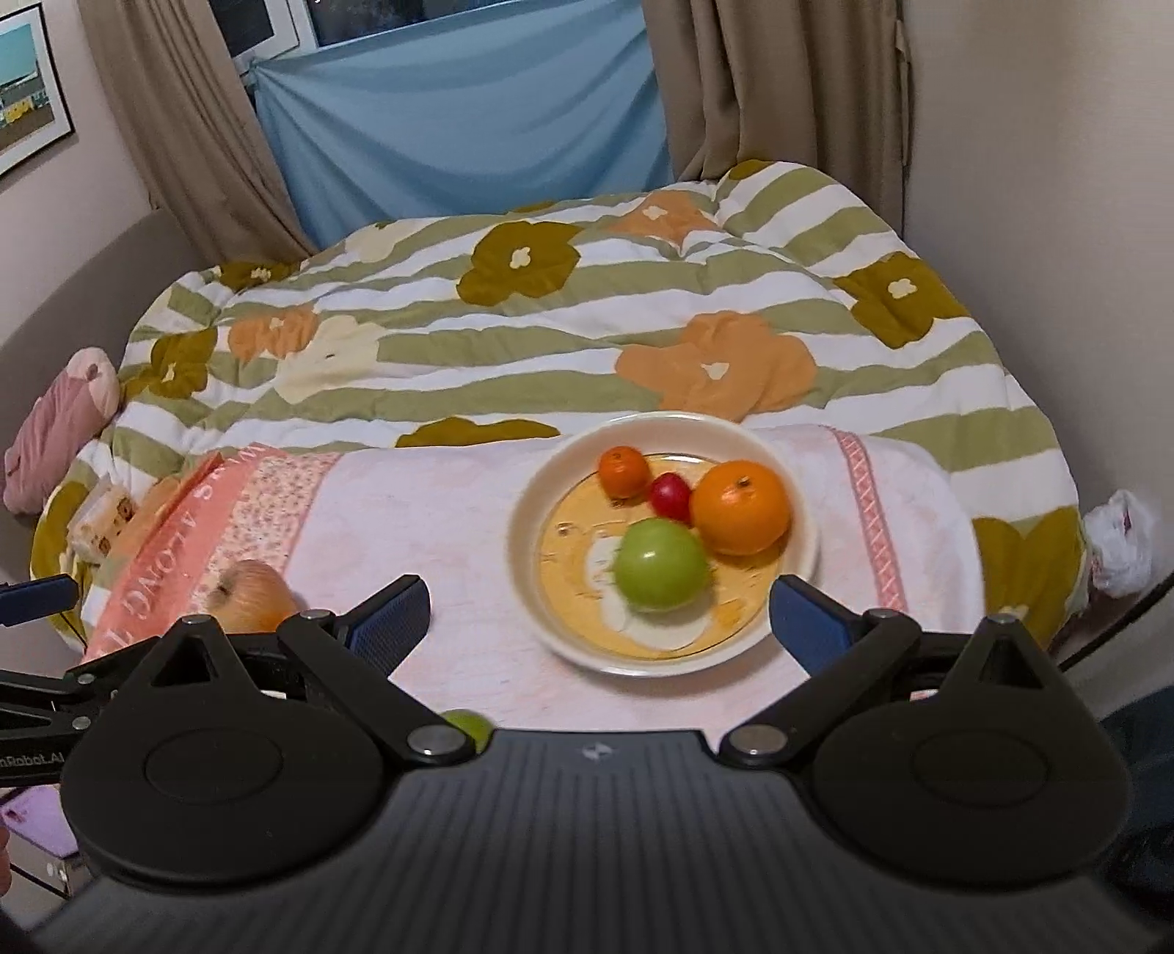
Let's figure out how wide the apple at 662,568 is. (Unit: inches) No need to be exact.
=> Around 2in.
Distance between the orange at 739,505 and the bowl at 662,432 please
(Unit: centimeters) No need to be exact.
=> Around 11cm.
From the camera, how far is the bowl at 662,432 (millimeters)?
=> Around 410mm.
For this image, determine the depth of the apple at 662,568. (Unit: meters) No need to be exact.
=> Around 0.30m.
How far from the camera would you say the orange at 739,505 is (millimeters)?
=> Around 317mm.
